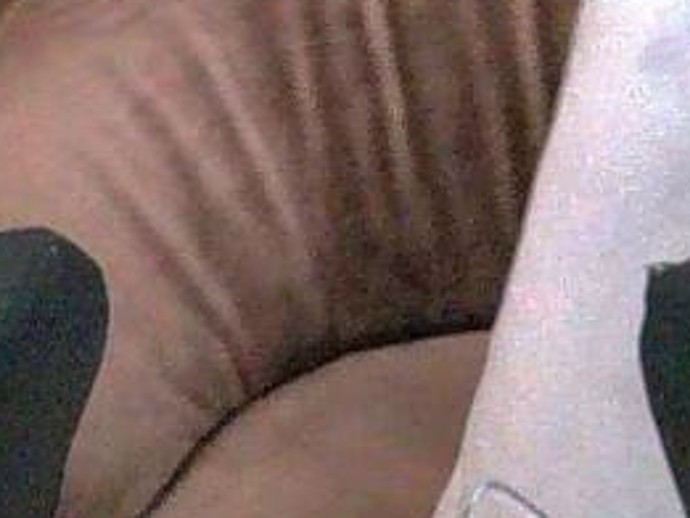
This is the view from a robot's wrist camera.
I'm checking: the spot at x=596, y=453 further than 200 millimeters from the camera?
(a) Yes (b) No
a
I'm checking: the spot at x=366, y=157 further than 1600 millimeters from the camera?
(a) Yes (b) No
b
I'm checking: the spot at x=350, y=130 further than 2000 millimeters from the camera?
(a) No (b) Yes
a
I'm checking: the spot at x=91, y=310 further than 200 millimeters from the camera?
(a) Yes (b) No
b
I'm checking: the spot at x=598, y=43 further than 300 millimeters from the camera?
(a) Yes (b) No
a
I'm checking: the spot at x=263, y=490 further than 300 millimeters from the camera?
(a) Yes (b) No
a
